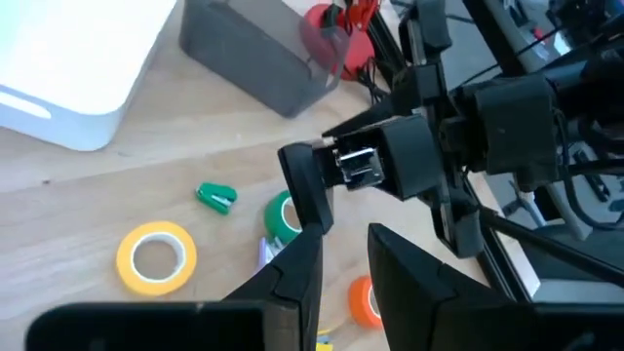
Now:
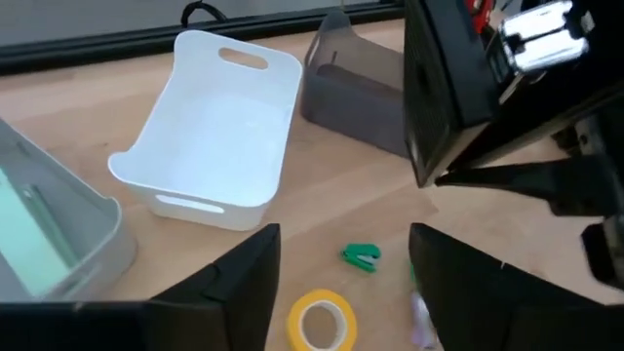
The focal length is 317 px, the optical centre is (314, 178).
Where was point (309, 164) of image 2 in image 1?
[177, 97]
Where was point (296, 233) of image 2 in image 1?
[148, 164]
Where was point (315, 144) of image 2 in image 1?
[188, 79]
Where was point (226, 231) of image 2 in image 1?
[57, 147]
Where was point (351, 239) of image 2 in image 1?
[208, 180]
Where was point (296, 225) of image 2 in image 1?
[149, 156]
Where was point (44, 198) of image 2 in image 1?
out of view
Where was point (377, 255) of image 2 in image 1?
[233, 199]
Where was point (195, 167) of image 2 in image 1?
[22, 65]
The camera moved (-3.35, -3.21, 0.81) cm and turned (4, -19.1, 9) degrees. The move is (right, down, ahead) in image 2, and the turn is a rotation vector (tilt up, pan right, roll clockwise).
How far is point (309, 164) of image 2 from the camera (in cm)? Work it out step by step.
In image 1: (177, 97)
Lens distortion: small
Corrected for the turn = (177, 97) rotated by (-4, 19.1, -9) degrees = (283, 138)
Parallax in x = 283 − 309 = -26 px
Pixels from centre = 283 − 314 = -31 px
Depth = (focal length × move right − pixels from centre × move ahead) ÷ parallax = (317 × (-3.35) − (-31) × 0.81) ÷ (-26) = (-1061.95 − (-25.11)) ÷ (-26) = -1036.84 ÷ (-26) = 39.9 cm
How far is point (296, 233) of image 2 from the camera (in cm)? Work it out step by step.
In image 1: (148, 164)
Lens distortion: small
Corrected for the turn = (148, 164) rotated by (-4, 19.1, -9) degrees = (267, 202)
Parallax in y = 202 − 233 = -31 px
Pixels from centre = 202 − 178 = 24 px
Depth = (focal length × move down − pixels from centre × move ahead) ÷ parallax = (317 × (-3.21) − 24 × 0.81) ÷ (-31) = (-1017.57 − 19.44) ÷ (-31) = -1037.01 ÷ (-31) = 33.5 cm
